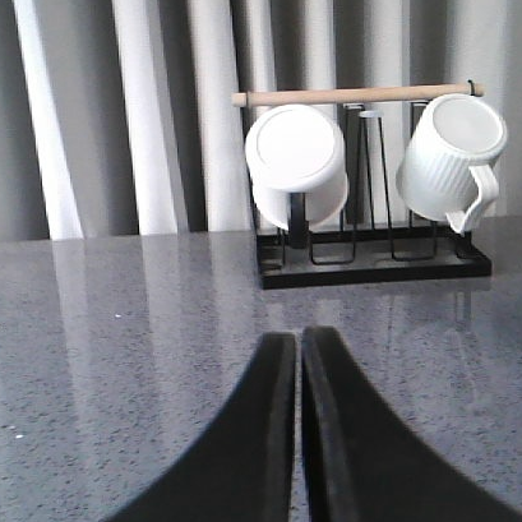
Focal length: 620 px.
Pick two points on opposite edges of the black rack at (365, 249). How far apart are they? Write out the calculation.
Real size ≈ 16.7 cm
Edges: (363, 105), (374, 281)
Size in pixels = √((374 − 363)² + (281 − 105)²) = 176 px
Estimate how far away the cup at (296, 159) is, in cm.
57.0
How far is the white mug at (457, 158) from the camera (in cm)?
57.6
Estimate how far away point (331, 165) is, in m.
0.531
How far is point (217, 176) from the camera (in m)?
0.769
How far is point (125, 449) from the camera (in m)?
0.368
